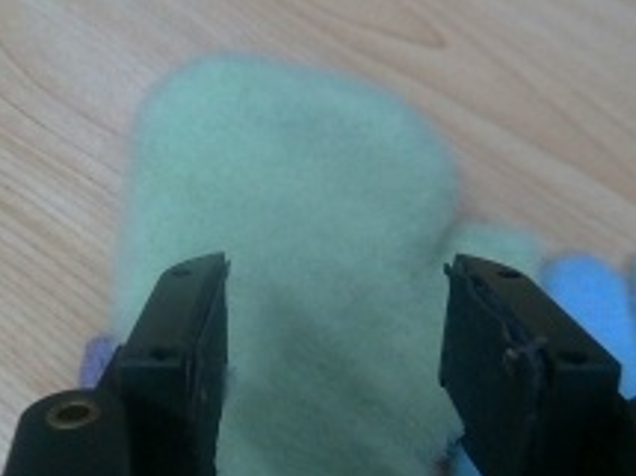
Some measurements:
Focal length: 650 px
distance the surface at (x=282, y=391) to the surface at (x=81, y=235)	6.8 centimeters
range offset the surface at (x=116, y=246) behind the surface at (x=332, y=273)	3.6 centimeters
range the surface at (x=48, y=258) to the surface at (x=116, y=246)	1.5 centimeters
